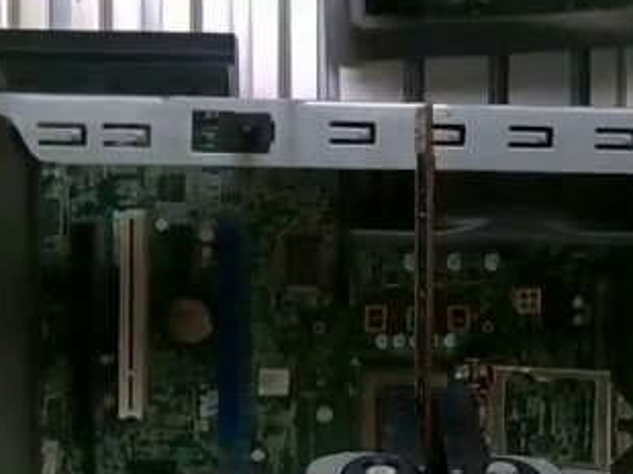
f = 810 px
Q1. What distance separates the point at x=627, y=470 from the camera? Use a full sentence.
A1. From the lens, the point at x=627, y=470 is about 34.5cm away.

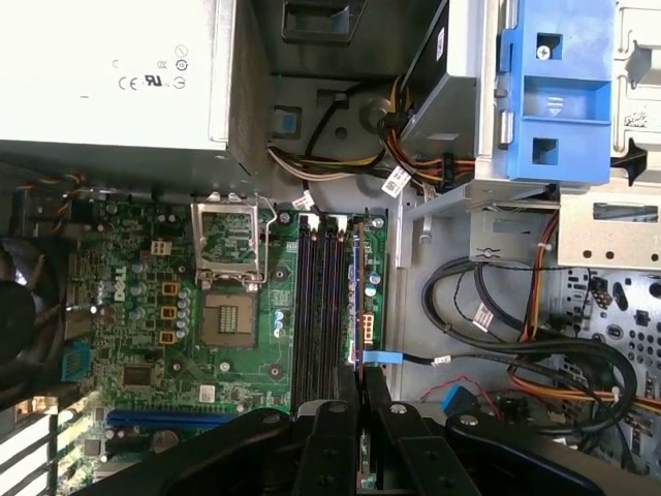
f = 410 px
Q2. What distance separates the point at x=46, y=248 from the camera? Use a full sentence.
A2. From the lens, the point at x=46, y=248 is about 24.0cm away.

